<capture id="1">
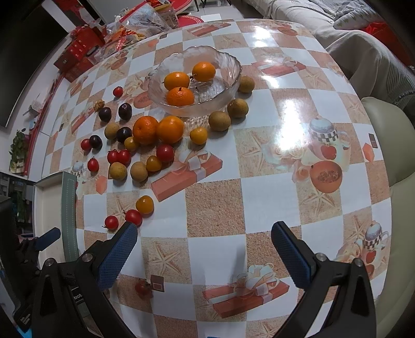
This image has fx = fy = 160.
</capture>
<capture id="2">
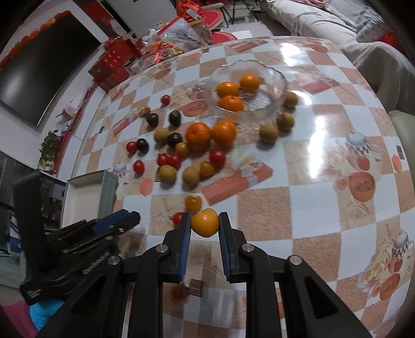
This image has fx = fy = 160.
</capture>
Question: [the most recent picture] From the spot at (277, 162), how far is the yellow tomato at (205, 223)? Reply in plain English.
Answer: Just about 5.3 in.

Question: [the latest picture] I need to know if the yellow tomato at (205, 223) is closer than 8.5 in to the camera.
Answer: yes

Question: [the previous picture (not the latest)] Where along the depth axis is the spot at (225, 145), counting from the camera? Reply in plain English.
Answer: It's about 7.6 in away.

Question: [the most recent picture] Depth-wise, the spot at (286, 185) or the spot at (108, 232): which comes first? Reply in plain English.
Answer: The spot at (108, 232), it seems.

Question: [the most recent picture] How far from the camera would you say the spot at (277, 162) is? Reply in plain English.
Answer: Estimated at 7.4 in.

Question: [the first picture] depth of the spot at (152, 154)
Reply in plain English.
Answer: It's 8.3 in away.

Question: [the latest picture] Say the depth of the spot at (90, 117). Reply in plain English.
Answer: It's 62.3 in away.

